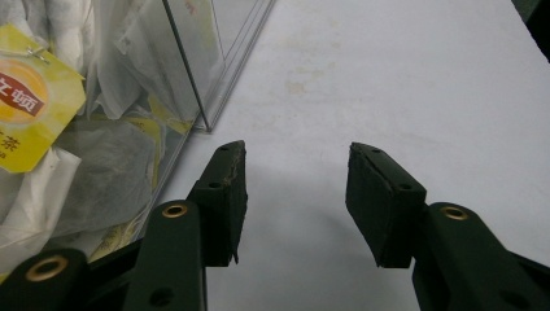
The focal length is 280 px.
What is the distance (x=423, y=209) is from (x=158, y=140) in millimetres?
100

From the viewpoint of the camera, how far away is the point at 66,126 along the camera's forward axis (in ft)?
0.268

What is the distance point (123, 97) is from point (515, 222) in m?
0.158

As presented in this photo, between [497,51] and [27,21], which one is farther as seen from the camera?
[497,51]

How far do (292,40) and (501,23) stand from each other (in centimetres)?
14.5

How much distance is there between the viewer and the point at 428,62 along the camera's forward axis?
0.173 metres

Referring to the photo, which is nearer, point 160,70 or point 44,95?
point 44,95

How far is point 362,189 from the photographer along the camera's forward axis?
0.088m

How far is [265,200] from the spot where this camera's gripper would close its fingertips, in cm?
2.1

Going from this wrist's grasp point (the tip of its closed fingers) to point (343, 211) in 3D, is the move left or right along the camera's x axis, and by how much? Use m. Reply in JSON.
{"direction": "right", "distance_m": 0.020}

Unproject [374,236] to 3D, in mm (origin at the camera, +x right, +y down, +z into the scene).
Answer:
(28, 23, 80)

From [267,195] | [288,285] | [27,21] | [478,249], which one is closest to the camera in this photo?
[478,249]

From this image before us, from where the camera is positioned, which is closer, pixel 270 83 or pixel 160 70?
pixel 160 70

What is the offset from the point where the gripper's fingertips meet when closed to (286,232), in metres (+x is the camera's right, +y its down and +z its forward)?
(-0.004, 0.023, 0.003)

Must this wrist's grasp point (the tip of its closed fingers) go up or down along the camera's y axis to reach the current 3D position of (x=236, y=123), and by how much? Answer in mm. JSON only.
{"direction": "up", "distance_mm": 26}

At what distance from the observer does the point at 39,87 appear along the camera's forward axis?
7.3cm

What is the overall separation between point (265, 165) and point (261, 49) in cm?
9.3

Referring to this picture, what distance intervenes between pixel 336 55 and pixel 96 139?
14.7cm

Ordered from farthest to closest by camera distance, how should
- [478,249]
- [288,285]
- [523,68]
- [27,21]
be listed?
[523,68], [288,285], [27,21], [478,249]

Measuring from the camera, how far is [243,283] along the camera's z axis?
0.105 meters

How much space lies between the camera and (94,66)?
83mm

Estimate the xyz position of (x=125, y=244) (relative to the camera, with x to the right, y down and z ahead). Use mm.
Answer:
(-58, 34, 109)

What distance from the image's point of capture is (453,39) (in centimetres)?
18.6

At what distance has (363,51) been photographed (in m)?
0.183

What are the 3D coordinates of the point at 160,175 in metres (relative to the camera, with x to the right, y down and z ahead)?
(-0.049, 0.008, 0.121)

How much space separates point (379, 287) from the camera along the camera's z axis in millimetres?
102

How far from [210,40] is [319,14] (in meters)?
0.104
